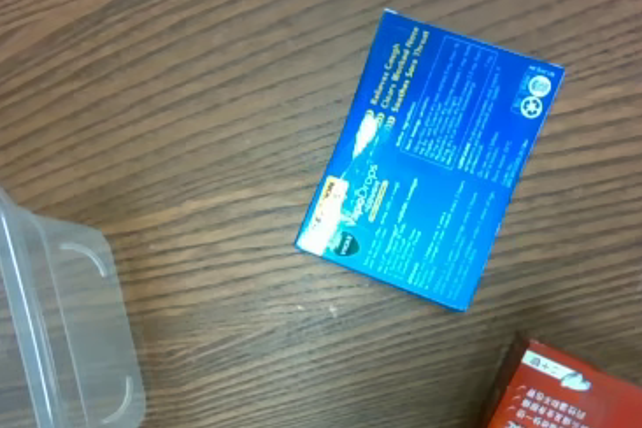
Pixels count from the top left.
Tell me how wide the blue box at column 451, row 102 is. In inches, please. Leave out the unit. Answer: 3.0
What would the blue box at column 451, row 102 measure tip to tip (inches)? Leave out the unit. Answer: 4.3
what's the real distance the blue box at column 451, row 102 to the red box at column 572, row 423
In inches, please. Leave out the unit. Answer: 5.8
